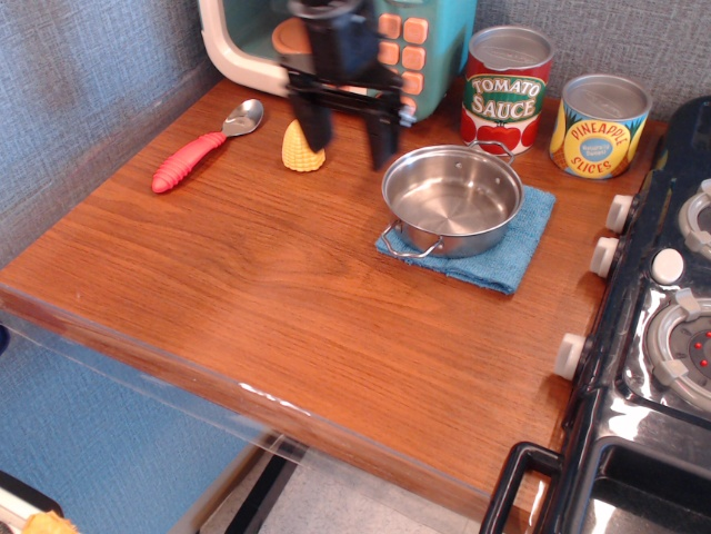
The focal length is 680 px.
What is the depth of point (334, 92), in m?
0.46
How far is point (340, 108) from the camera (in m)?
0.46
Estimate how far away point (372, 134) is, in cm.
44.5
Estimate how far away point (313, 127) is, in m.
0.49
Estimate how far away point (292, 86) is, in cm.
47.2
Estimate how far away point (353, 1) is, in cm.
41.2
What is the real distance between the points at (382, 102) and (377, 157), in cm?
4.0
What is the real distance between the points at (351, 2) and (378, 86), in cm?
5.2
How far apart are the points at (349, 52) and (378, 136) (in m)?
0.06
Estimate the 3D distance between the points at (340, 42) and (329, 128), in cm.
9.2
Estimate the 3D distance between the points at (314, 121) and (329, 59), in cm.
6.4
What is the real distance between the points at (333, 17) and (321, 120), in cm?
9.9
